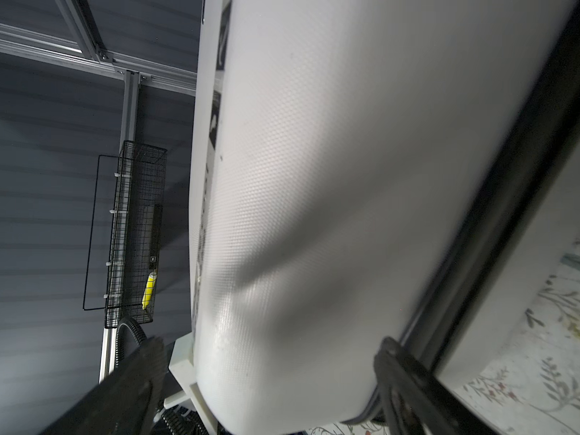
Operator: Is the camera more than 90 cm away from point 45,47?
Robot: Nope
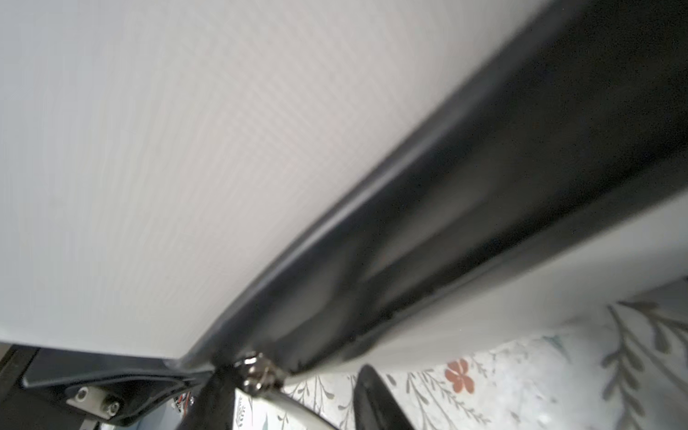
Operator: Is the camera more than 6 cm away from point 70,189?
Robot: Nope
